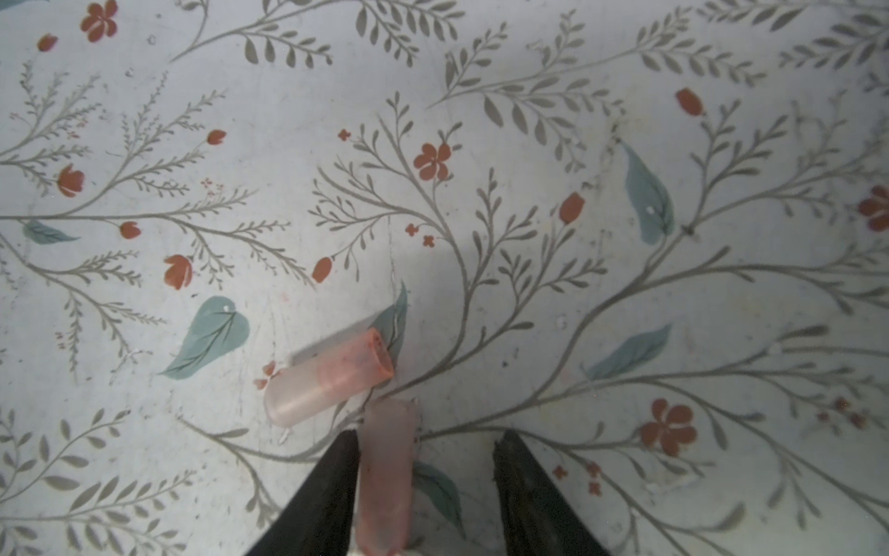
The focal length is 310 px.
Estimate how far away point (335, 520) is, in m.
0.075
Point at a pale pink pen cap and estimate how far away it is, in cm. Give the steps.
Pixel: (310, 387)
Edge pixels: (266, 408), (386, 349)
Apparent size = sqrt((386 - 266)^2 + (408 - 349)^2) = 134 px
Real size: about 4.3 cm
Depth = focal length * real size / apparent size = 310 * 4.3 / 134 = 9.9 cm
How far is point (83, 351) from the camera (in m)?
0.109
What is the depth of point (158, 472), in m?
0.104
